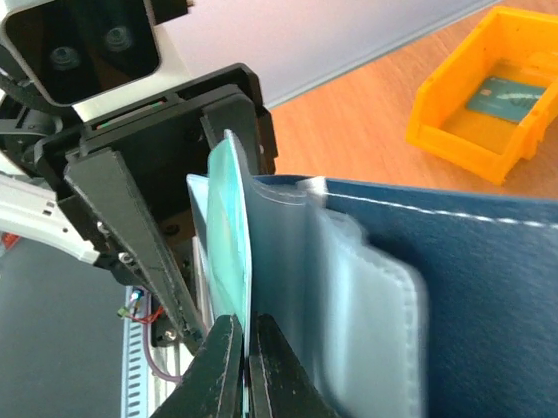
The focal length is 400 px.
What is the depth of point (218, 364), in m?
0.068
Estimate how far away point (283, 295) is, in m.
0.101
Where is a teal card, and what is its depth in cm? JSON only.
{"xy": [509, 100], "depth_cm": 47.0}
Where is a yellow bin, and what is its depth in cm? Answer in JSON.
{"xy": [484, 110], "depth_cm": 47.9}
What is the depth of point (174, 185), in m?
0.179
